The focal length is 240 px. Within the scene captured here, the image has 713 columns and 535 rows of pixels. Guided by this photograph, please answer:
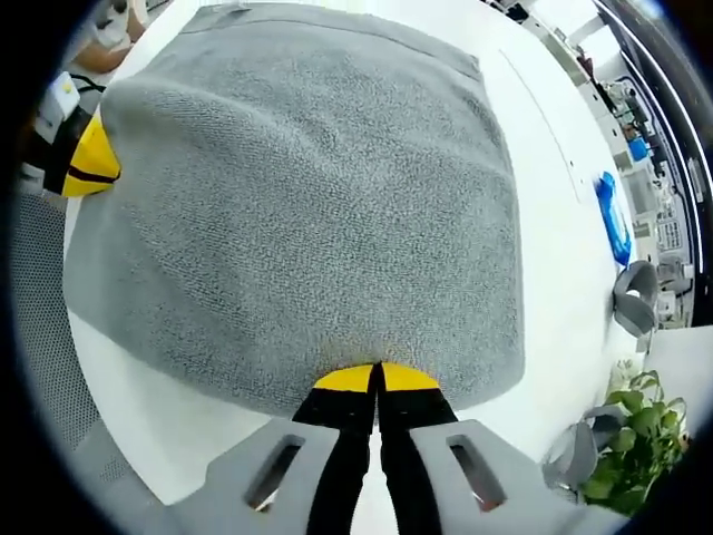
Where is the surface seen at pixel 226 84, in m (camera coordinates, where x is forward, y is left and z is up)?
(0.105, 0.099, 0.120)

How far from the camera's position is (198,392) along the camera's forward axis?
8.7 centimetres

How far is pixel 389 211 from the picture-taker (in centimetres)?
11.8

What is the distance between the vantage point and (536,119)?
0.214 metres

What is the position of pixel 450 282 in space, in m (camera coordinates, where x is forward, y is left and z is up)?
(0.127, -0.045, -0.013)

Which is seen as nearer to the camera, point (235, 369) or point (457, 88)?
point (235, 369)

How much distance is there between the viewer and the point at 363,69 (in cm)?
13.2

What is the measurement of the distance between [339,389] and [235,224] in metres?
0.089

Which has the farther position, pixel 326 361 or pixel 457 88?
pixel 457 88

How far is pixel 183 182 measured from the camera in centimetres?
9.4

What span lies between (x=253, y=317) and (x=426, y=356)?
9.1cm

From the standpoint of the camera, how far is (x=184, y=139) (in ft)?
0.307

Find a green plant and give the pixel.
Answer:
(647, 430)

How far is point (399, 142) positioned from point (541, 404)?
275mm

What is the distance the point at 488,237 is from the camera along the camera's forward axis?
0.139 meters

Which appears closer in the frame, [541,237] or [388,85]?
[388,85]

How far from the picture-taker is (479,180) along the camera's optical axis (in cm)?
13.9

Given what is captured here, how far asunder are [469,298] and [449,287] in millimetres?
17
